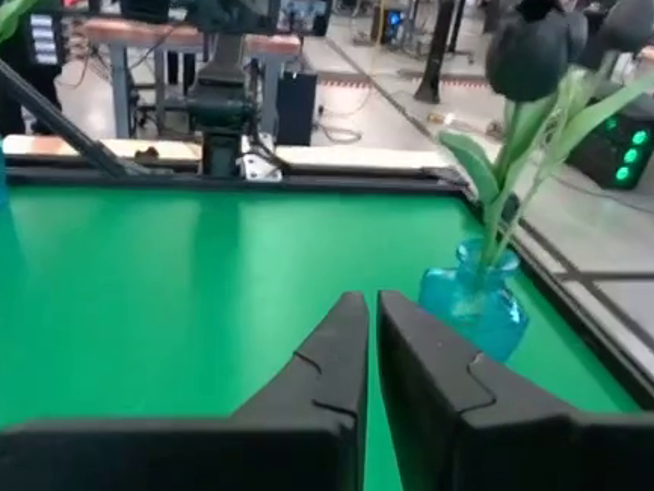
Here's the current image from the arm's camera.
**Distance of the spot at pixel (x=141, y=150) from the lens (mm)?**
Depth: 773 mm.

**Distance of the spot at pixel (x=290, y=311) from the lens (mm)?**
Depth: 496 mm.

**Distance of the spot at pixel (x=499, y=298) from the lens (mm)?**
Depth: 374 mm.

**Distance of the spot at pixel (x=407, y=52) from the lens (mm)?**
Depth: 5422 mm.

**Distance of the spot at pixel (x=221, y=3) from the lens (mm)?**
Depth: 415 mm.

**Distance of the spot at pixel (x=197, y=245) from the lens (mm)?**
Depth: 575 mm.

